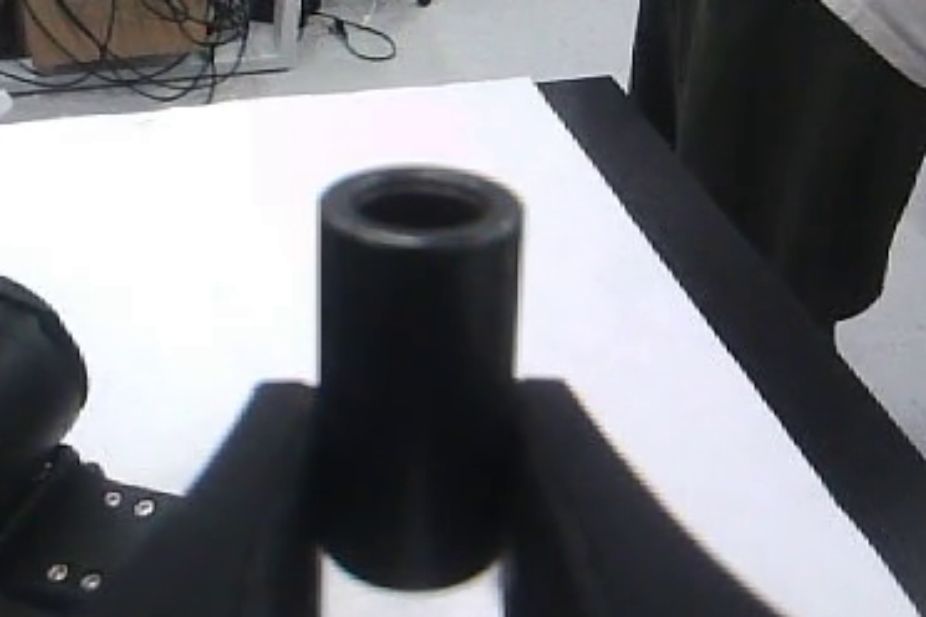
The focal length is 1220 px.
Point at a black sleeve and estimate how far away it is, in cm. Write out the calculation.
Position in the image: (416, 364)
Opposite edges: (408, 591), (423, 168)
Size in pixels = √((423 - 408)² + (591 - 168)²) = 423 px
Actual size ≈ 3.8 cm
Depth = focal length · actual size / size in pixels = 1220 · 3.8 / 423 = 11.0 cm
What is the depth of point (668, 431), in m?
0.690
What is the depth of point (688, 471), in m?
0.671
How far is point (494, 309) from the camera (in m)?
0.105
